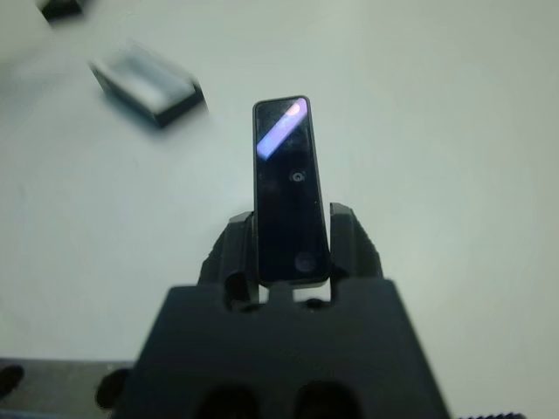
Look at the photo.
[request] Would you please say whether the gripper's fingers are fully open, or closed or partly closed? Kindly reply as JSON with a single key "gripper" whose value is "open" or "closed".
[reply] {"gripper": "closed"}
[request] Quick check: how far is the box at [148, 85] from point [457, 75]? I need it in inches.
[reply] 11
[request] Which has more distance from the camera: point [457, 75] or point [491, 130]?
[reply] point [457, 75]
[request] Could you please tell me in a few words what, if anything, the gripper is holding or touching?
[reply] A slim, glossy black rectangular object
[request] Relative to the camera, is the box at [148, 85] farther off than point [284, 34]? Answer yes or no.
[reply] No.
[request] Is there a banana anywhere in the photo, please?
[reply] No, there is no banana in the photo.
[request] From the camera's viewpoint, is point [142, 132] closer in than point [414, 26]? Answer yes or no.
[reply] Yes.
